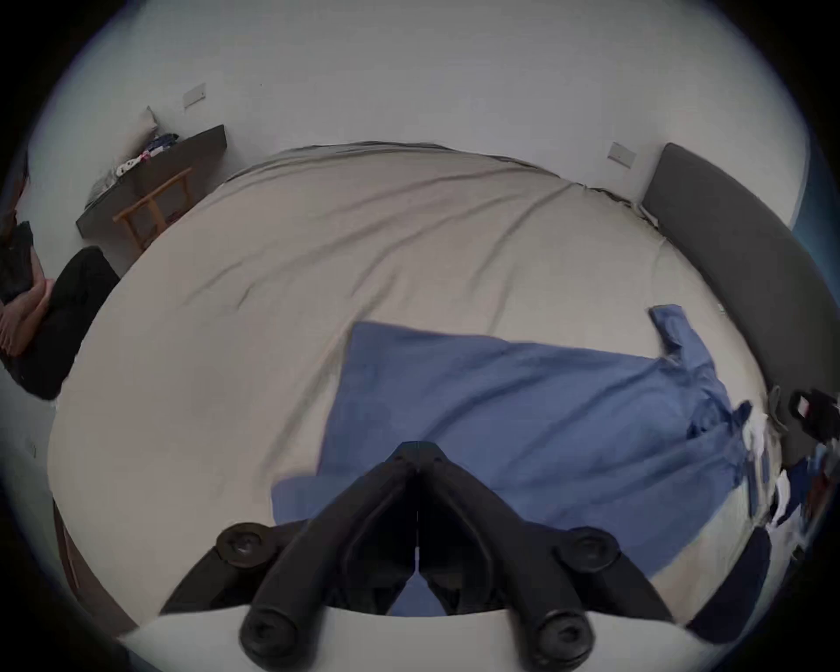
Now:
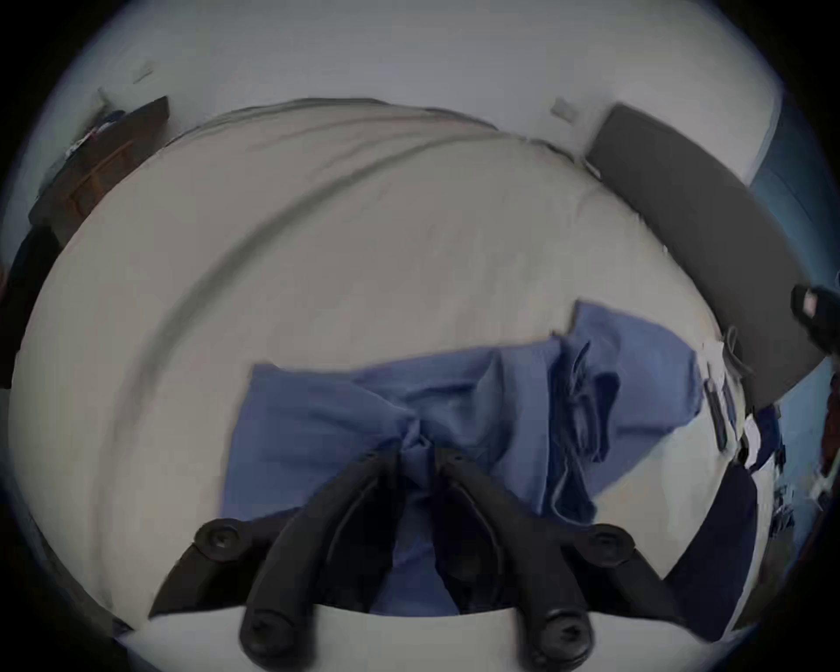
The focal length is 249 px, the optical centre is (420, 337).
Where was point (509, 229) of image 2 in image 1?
[609, 343]
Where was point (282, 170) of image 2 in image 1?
[389, 249]
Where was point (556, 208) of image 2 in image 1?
[638, 300]
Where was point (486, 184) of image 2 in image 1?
[583, 280]
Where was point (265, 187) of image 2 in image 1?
[377, 272]
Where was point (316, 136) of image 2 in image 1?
[406, 198]
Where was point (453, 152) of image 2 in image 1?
[544, 230]
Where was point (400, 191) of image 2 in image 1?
[518, 298]
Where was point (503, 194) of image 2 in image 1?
[598, 291]
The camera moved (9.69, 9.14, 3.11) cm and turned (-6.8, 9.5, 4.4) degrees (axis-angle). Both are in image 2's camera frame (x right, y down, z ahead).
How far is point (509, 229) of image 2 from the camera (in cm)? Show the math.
Same point in image 1: (609, 343)
Lens distortion: too large to triangulate
Depth ≈ 28.3 cm
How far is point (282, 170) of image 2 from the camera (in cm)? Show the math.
Same point in image 1: (389, 249)
Lens distortion: too large to triangulate
Depth ≈ 28.5 cm
